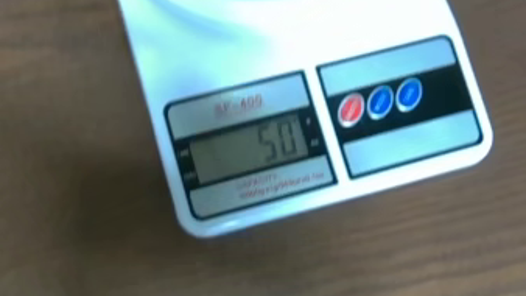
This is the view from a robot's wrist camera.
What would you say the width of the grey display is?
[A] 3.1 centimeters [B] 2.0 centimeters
[B] 2.0 centimeters

